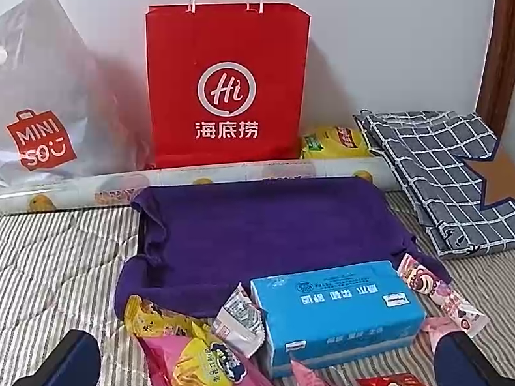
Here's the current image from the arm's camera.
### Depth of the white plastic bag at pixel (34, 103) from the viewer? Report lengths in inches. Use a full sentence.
The white plastic bag at pixel (34, 103) has a depth from the camera of 18.2 inches.

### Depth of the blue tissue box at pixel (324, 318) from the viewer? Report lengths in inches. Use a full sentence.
The blue tissue box at pixel (324, 318) has a depth from the camera of 13.7 inches.

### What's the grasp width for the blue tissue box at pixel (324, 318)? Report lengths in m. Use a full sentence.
The blue tissue box at pixel (324, 318) has a width of 0.095 meters.

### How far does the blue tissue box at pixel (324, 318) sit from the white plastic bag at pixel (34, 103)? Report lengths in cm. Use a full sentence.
In the real scene, the white plastic bag at pixel (34, 103) and the blue tissue box at pixel (324, 318) are separated by 45.8 centimeters, point to point.

